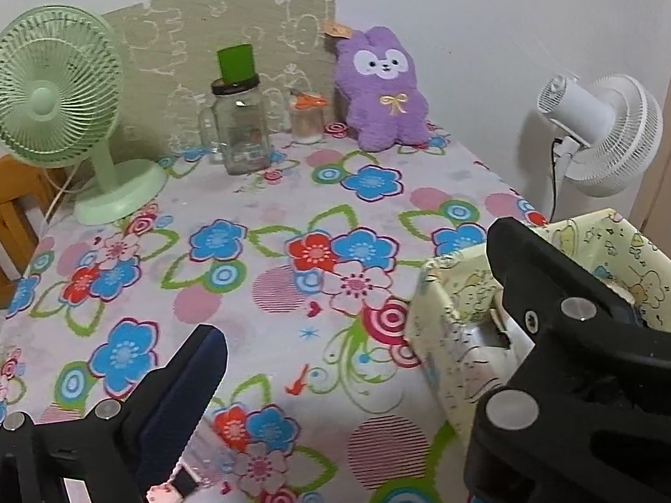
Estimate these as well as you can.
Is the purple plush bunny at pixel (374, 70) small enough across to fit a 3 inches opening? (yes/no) no
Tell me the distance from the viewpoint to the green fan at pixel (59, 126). approximately 13.0 inches
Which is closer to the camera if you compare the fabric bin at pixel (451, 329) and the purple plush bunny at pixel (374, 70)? the fabric bin
